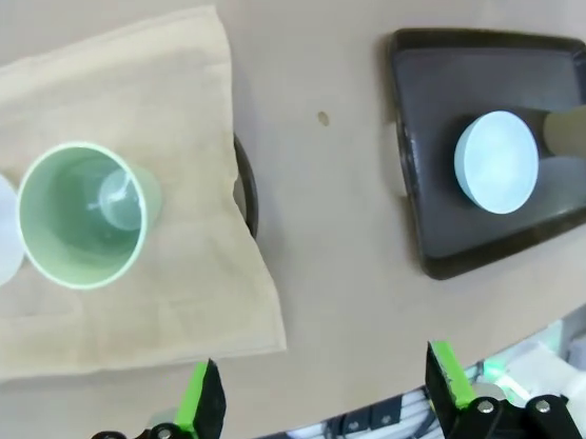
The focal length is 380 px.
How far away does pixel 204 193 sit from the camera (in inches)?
14.50

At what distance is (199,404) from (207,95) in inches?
12.07

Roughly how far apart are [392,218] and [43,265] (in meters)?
0.370

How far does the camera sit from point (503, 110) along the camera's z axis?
418 mm

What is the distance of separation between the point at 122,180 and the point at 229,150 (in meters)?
0.108

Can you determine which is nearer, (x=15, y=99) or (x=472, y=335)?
(x=15, y=99)

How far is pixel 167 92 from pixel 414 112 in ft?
0.865

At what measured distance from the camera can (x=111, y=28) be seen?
0.330 m

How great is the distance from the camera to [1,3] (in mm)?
281

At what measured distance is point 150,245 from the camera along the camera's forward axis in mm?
362

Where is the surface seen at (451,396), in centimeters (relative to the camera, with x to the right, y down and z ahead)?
(4.8, 5.4, 10.1)

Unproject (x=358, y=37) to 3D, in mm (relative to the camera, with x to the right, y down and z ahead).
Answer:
(78, -216, 414)

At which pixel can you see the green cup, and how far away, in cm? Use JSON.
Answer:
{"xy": [83, 216], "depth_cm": 30.2}

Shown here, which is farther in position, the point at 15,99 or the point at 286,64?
the point at 286,64

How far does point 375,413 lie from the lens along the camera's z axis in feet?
1.933

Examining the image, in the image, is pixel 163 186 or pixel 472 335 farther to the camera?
pixel 472 335

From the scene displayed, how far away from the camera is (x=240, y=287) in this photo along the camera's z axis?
38.2cm

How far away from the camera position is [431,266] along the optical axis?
429 millimetres
